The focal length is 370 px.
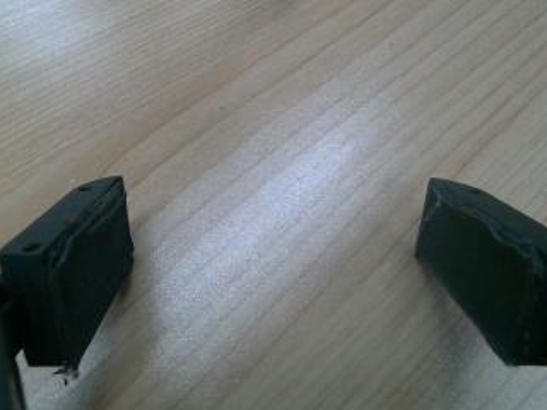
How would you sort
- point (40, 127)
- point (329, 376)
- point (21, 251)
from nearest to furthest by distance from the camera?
point (21, 251)
point (329, 376)
point (40, 127)

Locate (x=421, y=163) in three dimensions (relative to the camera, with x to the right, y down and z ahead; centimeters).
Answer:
(4.7, -1.3, 12.2)

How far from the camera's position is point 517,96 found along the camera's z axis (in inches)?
5.36

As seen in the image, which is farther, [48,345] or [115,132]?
[115,132]

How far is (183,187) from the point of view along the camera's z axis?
0.11m

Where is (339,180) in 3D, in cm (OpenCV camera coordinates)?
(2.0, -0.8, 11.7)

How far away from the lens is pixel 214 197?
111mm

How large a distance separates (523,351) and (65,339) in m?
0.08

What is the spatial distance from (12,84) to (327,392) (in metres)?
0.14

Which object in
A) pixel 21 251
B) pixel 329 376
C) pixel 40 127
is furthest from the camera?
pixel 40 127

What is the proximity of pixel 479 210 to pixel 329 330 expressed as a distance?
0.154ft

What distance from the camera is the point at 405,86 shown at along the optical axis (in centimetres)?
13.4

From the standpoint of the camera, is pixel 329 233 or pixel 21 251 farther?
pixel 329 233

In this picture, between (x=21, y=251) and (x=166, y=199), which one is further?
(x=166, y=199)

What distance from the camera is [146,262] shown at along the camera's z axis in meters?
0.10

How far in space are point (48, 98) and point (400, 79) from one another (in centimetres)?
12.3

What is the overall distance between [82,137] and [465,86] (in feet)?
0.44

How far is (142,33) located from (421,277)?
128mm

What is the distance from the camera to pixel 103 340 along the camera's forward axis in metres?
0.09

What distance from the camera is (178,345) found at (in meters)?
0.09

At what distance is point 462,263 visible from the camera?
0.258ft

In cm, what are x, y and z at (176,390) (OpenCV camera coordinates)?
(-2.4, 4.5, 8.9)

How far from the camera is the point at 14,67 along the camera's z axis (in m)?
0.12
